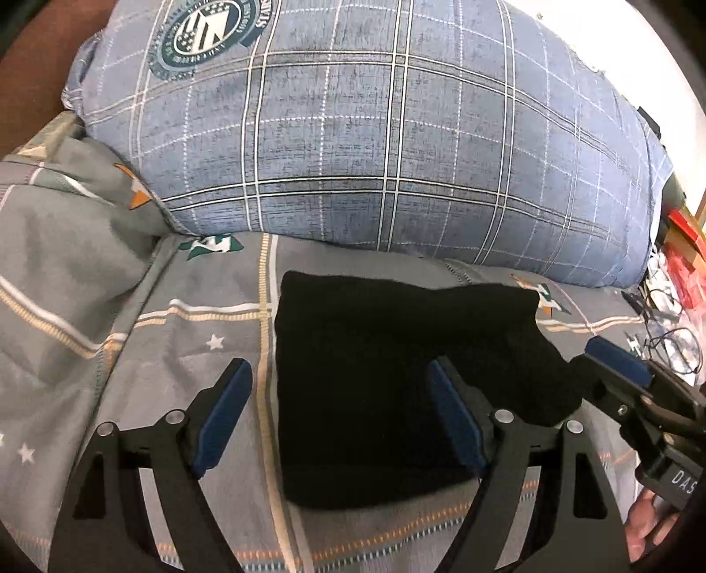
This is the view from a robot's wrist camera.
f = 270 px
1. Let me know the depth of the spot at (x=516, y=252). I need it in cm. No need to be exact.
It's about 35 cm away.
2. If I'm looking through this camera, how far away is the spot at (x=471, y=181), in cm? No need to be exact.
Looks like 29 cm.
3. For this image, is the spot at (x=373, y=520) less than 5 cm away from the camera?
No.
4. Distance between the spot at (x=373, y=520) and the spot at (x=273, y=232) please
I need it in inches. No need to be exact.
Approximately 12 in.
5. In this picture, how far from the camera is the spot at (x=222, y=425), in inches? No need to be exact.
Looks like 3 in.
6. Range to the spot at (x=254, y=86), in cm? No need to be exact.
It's 22 cm away.
